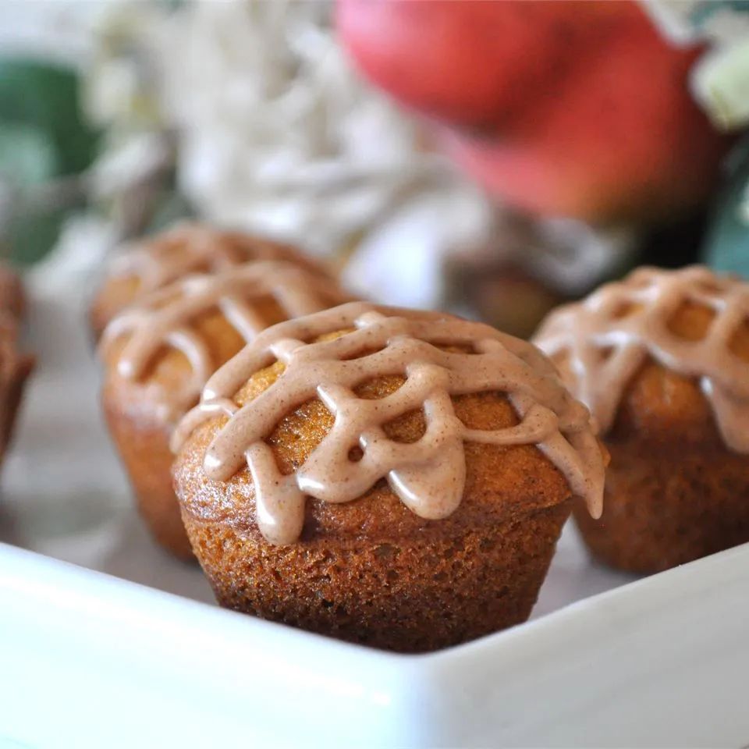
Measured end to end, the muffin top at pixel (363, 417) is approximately 47 mm.
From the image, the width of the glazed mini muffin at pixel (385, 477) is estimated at 50 mm.
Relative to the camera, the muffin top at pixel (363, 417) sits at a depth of 185 mm.
